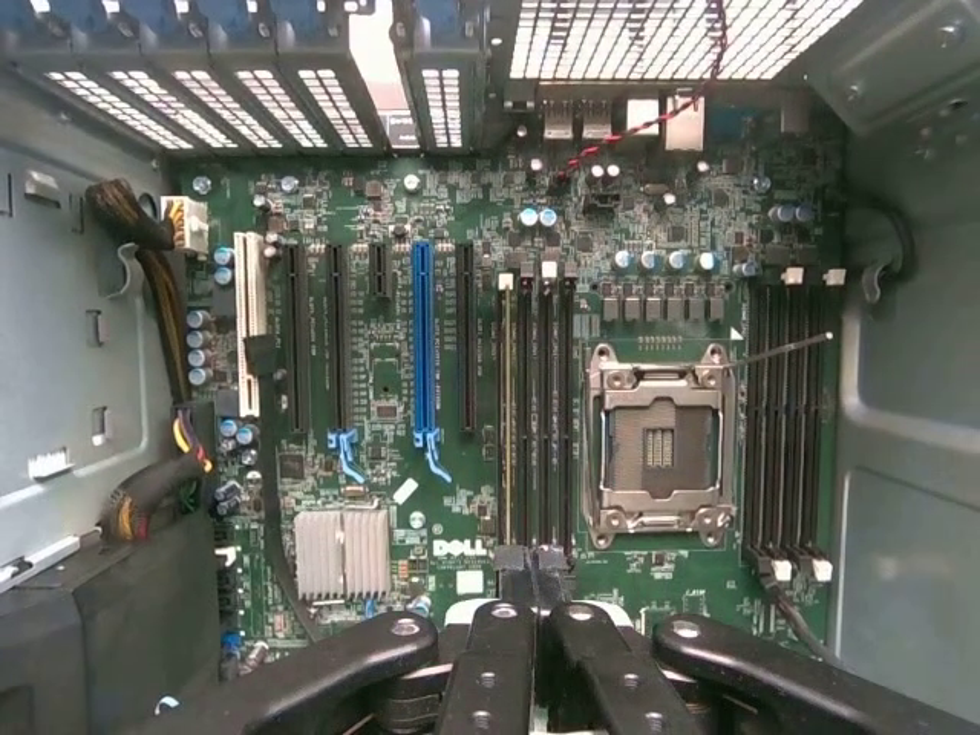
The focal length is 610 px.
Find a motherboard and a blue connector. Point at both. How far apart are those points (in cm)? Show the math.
Motherboard: pixel (518, 336), depth ≈ 29.5 cm
Blue connector: pixel (423, 256), depth ≈ 28.6 cm
Gap across the image ≈ 5.9 cm
Depth gap = 29.5 − 28.6 = 0.9 cm
Straight-line distance = √(gap across the image² + depth gap²) = √(5.9² + 0.9²) = 6.0 cm
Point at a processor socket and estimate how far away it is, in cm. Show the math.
Pixel: (659, 437)
Edges: (658, 363), (658, 532)
Size in pixels = 532 − 363 = 169 px
Actual size ≈ 8.5 cm
Depth = focal length × actual size ÷ size in pixels = 610 × 8.5 ÷ 169 = 30.7 cm
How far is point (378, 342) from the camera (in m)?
0.296
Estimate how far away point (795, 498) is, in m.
0.305
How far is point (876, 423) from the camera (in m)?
0.279
